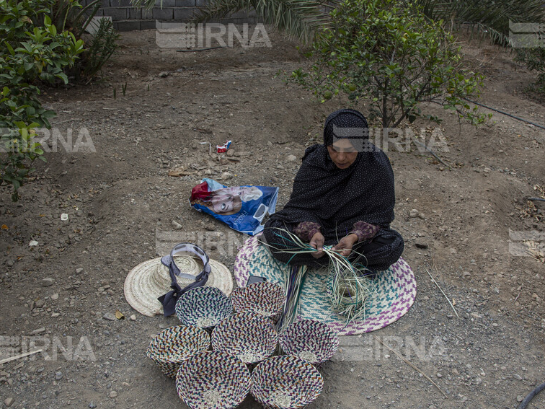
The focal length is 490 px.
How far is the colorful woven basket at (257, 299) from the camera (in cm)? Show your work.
Edges: (230, 298), (285, 298)
Actual span ≈ 28.3 cm
Apparent span = 285 - 230 = 55 px
Distance from the camera = focal length * actual span / apparent span = 490 * 28.3 / 55 = 252.1 cm
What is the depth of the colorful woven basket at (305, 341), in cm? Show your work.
Edges: (280, 341), (338, 341)
Actual span ≈ 27.4 cm
Apparent span = 338 - 280 = 58 px
Distance from the camera = focal length * actual span / apparent span = 490 * 27.4 / 58 = 231.5 cm
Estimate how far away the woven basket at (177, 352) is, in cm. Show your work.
Edges: (158, 366), (203, 329)
Actual span ≈ 26.5 cm
Apparent span = sqrt((203 - 158)^2 + (366 - 329)^2) = 58 px
Distance from the camera = focal length * actual span / apparent span = 490 * 26.5 / 58 = 223.9 cm
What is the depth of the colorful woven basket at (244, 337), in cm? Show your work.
Edges: (211, 337), (278, 337)
Actual span ≈ 31.6 cm
Apparent span = 278 - 211 = 67 px
Distance from the camera = focal length * actual span / apparent span = 490 * 31.6 / 67 = 231.1 cm
